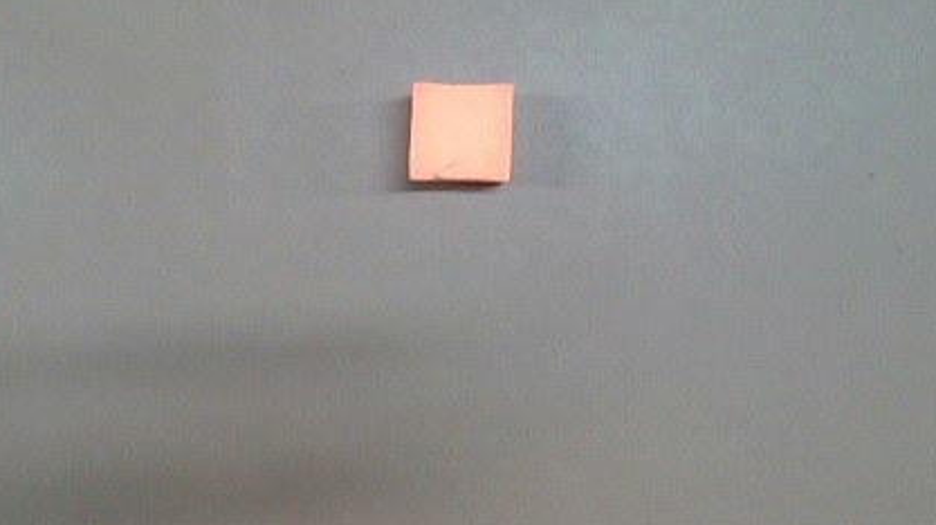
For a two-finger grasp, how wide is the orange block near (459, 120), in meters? About 0.065 m across.
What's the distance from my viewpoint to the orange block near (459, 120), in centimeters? The camera is 56.9 cm from the orange block near (459, 120).
